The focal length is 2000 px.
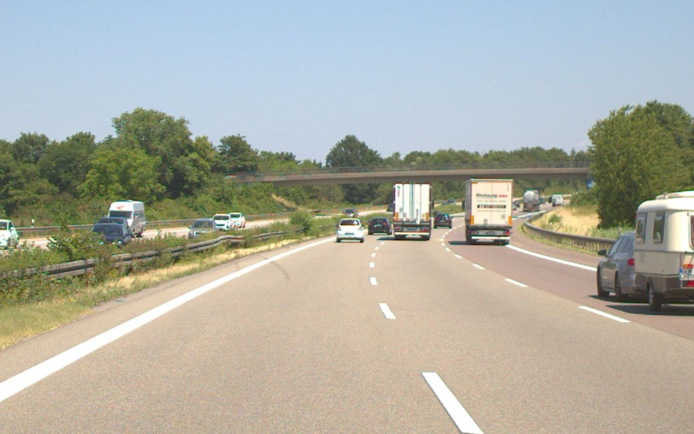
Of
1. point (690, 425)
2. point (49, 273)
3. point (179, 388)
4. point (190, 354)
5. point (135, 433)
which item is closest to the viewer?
point (135, 433)

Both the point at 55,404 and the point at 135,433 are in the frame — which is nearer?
the point at 135,433

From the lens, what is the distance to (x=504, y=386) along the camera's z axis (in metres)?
18.9

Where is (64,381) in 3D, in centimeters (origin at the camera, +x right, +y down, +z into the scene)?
(-268, 155, 1897)

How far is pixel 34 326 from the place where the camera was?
27149 mm

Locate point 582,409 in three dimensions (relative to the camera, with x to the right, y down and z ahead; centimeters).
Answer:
(196, 160, 1674)

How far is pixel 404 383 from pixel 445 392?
1.09 m

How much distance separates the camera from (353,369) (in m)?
20.8

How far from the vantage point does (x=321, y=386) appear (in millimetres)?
18572

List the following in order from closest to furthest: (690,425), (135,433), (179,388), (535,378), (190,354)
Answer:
(135,433) < (690,425) < (179,388) < (535,378) < (190,354)

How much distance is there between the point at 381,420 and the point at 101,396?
3.00 m

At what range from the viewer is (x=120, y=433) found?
1434 centimetres

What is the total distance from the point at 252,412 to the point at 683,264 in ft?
64.9

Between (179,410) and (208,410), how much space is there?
24 centimetres

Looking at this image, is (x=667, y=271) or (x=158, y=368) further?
(x=667, y=271)

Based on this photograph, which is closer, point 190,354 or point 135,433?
point 135,433

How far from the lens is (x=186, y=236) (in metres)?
66.3

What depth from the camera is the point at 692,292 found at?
111 ft

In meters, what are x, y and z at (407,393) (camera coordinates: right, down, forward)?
(0.54, 1.56, 17.86)

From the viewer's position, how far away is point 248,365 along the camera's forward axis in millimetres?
21140

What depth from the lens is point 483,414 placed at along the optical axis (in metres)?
16.1

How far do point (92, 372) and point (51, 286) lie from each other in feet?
52.0

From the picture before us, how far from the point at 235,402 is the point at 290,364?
4.34 meters
